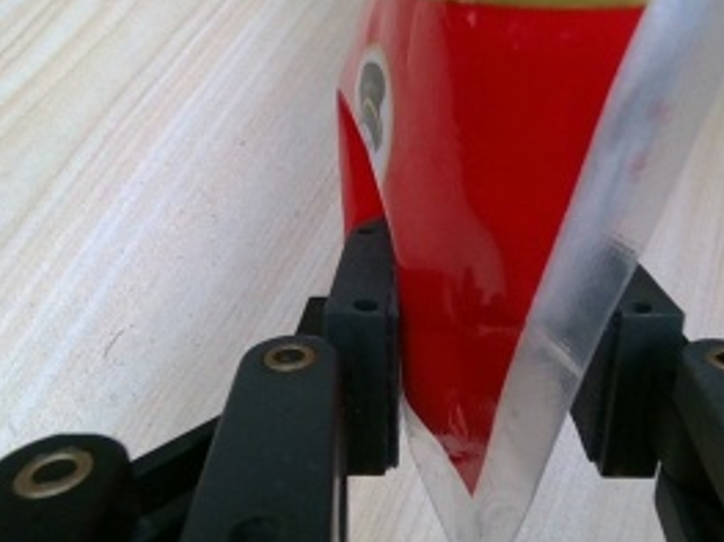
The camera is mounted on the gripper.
Input: Has point column 334, row 218 got more than 10 centimeters of space between it and the camera? Reply YES or NO.
Output: YES
Input: Point column 428, row 397 — depth (centimeters)? A rough figure will do. Digits only.
Output: 9
Input: depth from camera for point column 257, row 215
(Unit: centimeters) A rough figure will do. Digits only.
Output: 20
Input: quick q: point column 620, row 17 farther from cam than point column 240, row 271? Reply YES or NO.
Output: NO
